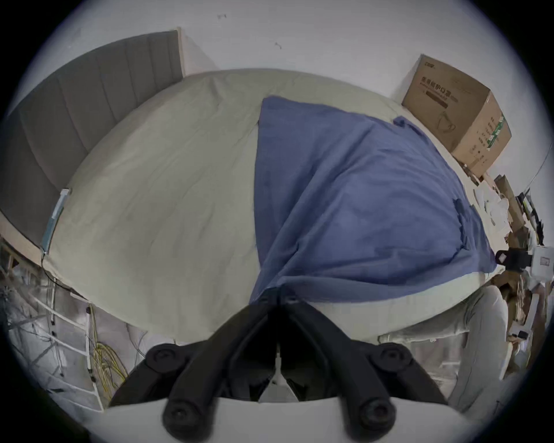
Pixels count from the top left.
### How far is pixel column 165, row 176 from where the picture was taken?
7.9 inches

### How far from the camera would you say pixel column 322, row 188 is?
8.3 inches

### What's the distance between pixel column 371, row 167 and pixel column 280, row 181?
6.7 inches

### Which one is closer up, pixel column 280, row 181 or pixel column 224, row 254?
pixel column 224, row 254

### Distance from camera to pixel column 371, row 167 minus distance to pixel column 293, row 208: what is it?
2.2 inches

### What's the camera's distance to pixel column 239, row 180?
8.1 inches

